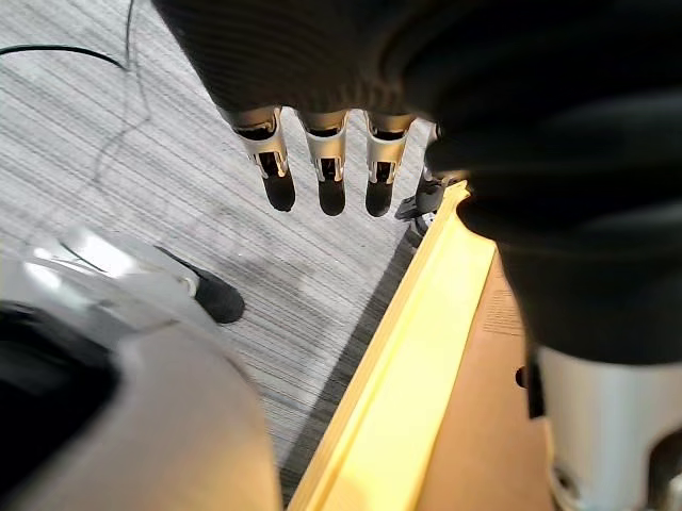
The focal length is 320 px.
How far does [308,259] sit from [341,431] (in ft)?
0.972

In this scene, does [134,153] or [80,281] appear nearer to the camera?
[80,281]

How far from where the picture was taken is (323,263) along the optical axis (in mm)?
613

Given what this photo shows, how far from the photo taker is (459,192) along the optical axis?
0.538m

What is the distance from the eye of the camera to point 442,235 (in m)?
0.518

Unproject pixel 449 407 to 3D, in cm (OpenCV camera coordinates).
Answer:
(14.7, 21.4, 48.5)

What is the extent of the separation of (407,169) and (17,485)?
2.370 feet

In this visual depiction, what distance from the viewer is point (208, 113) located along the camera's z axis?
1.760 feet

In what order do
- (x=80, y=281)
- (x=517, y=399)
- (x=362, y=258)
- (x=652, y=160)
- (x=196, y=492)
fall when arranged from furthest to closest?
(x=362, y=258) > (x=517, y=399) > (x=80, y=281) > (x=196, y=492) > (x=652, y=160)

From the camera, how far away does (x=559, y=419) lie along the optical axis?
2.30 inches

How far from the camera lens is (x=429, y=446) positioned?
0.472 meters

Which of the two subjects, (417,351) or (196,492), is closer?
(196,492)

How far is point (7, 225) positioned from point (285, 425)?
49.9cm

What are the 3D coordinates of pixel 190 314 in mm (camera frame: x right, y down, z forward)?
(-108, 33, 216)

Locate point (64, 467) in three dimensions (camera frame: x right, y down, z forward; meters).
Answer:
(-0.066, 0.047, 0.073)

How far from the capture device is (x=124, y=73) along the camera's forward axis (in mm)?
487

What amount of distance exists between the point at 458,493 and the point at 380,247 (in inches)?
16.79

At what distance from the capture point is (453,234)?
0.524m

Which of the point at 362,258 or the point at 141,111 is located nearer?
the point at 141,111

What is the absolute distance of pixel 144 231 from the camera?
1.607 ft

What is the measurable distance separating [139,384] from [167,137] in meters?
0.520

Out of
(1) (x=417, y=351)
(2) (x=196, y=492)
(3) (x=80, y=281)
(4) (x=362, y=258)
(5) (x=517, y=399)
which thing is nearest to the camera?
(2) (x=196, y=492)

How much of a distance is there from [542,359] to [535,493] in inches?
15.79
